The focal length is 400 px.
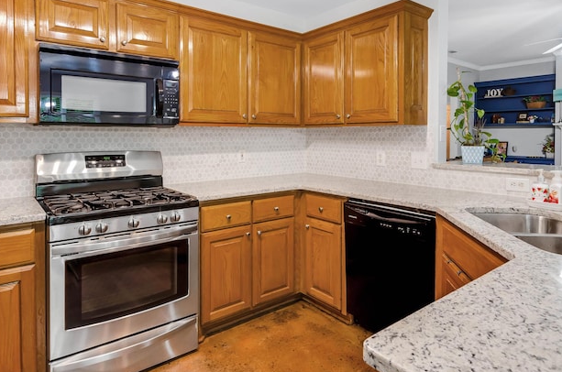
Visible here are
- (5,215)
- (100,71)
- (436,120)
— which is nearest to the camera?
(5,215)

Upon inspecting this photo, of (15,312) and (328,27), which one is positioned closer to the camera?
(15,312)

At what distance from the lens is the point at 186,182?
302cm

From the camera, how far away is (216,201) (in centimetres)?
252

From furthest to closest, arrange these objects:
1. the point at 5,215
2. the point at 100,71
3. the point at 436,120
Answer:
the point at 436,120 → the point at 100,71 → the point at 5,215

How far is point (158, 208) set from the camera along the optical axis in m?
2.20

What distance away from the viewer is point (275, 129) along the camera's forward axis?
3580mm

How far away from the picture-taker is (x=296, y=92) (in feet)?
10.9

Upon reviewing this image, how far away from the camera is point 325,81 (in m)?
3.15

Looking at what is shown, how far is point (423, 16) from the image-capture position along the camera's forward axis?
2746 mm

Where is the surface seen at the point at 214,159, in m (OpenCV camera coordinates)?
(-0.52, -0.21, 3.19)

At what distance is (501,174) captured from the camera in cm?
248

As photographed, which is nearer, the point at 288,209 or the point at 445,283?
the point at 445,283

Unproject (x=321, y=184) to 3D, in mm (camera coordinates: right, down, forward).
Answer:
(299, -10, 2988)

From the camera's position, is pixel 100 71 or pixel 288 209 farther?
pixel 288 209

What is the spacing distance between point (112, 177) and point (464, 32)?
13.7 feet

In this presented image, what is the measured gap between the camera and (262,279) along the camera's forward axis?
2835 mm

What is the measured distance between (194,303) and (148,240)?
1.73 ft

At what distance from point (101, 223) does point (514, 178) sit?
2348 millimetres

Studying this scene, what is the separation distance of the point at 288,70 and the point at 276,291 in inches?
68.4

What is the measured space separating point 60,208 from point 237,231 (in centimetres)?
105

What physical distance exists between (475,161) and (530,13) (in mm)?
2201

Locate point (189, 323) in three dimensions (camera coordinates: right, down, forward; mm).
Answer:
(-546, 822, 2391)
